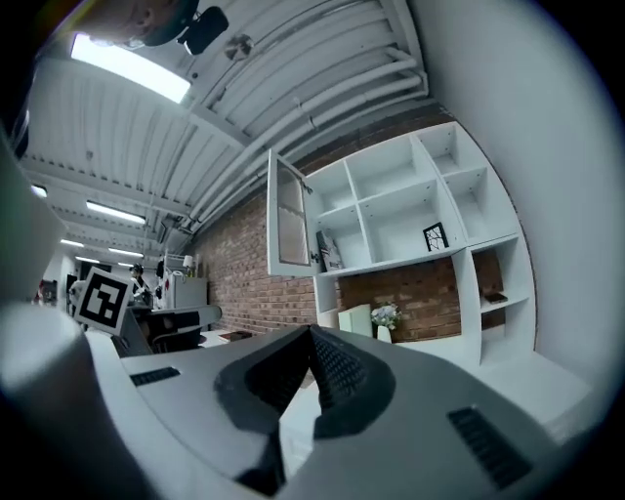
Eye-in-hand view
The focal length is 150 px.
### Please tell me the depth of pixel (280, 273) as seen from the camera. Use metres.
about 0.54m

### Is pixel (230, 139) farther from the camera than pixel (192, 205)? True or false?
false

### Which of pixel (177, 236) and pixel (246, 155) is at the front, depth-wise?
pixel (246, 155)

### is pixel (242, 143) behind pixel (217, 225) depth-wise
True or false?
false

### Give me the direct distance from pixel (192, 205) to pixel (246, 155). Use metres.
about 1.87m

